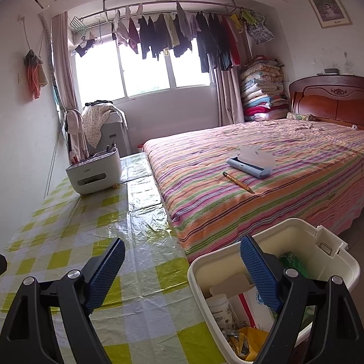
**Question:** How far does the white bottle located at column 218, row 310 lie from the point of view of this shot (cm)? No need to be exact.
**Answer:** 19 cm.

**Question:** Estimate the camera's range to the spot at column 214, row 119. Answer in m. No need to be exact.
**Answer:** 2.89 m.

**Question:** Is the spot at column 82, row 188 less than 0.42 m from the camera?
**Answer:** Nope.

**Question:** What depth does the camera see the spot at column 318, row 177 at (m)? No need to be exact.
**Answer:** 0.42 m.

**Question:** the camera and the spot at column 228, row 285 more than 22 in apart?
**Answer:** Nope.

